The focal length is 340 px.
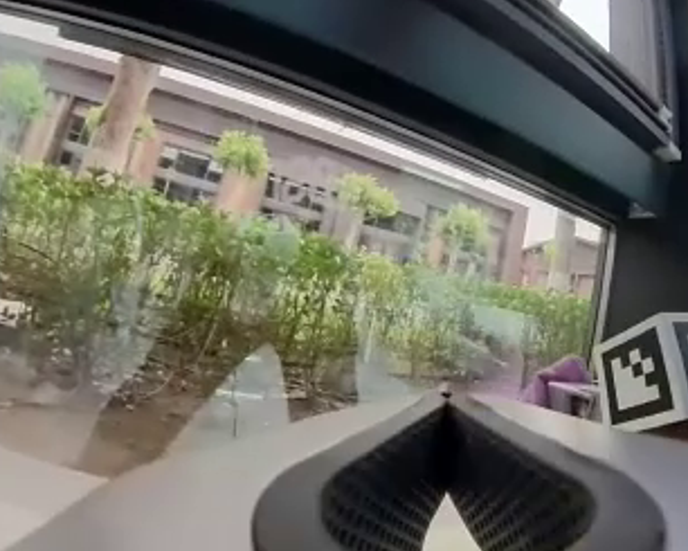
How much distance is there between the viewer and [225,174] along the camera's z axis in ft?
0.90

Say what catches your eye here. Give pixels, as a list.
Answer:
- glass (180, 293)

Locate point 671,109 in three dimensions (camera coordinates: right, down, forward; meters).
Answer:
(0.362, -0.188, 0.239)

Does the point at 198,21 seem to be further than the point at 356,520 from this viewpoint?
Yes

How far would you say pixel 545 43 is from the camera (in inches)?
7.12

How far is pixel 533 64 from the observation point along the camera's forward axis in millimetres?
198

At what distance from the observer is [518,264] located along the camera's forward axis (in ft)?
1.09

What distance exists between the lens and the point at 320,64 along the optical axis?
205mm

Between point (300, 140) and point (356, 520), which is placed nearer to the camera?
point (356, 520)

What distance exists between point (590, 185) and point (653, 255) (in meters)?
0.14

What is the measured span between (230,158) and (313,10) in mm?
139

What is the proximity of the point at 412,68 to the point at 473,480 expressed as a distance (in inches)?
8.39

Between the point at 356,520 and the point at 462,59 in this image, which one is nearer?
the point at 356,520

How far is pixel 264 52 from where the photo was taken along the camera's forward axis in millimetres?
205

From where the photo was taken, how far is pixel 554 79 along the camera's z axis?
0.671 feet

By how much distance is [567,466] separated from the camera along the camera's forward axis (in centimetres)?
5.8

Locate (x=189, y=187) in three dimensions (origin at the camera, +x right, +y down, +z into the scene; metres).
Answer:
(-0.126, -0.067, 0.273)

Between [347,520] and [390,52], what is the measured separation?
0.22 m
